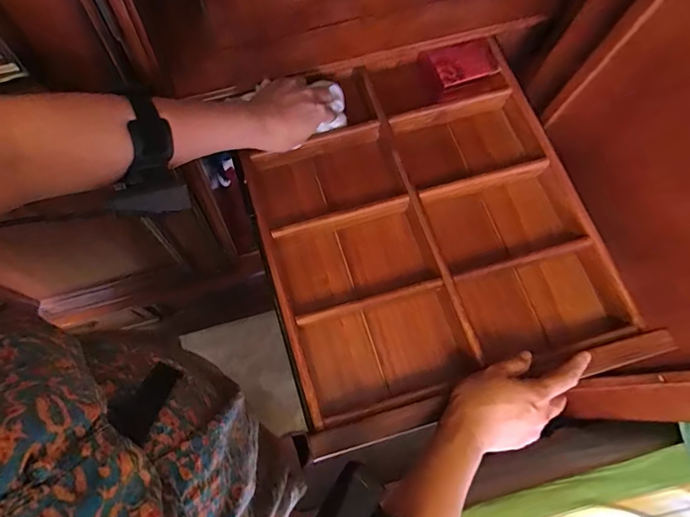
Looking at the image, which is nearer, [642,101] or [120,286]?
[642,101]

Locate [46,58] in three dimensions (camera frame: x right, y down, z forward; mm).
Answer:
(-283, -190, 384)

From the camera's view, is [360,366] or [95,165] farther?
[360,366]

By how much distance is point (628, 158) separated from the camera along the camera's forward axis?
1.775 ft

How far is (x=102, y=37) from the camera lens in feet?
1.300

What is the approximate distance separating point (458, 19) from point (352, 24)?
5.58 inches

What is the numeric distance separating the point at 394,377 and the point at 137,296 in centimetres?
68.2

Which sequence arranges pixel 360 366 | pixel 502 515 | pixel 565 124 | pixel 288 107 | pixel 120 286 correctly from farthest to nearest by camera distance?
1. pixel 120 286
2. pixel 502 515
3. pixel 565 124
4. pixel 360 366
5. pixel 288 107

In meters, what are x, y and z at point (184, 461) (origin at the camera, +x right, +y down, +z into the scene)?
(-0.130, 0.164, 0.339)

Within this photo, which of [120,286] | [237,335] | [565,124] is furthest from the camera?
[237,335]

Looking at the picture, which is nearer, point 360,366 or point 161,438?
point 161,438

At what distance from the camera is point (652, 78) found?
1.585 ft

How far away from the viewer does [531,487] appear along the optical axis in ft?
2.630

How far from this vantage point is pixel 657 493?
75.8cm

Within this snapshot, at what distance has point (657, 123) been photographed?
0.497 m

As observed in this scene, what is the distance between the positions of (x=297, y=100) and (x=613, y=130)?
14.58 inches

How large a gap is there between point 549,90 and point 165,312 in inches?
39.28

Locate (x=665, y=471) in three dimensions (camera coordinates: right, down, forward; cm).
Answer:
(52.4, 35.2, 78.2)

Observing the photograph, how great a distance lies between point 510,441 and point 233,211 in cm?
80.0

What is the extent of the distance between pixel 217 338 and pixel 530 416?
1119 mm

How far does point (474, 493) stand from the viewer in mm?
825

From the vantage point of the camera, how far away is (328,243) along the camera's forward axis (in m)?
0.549

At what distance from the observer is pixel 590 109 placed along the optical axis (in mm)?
558
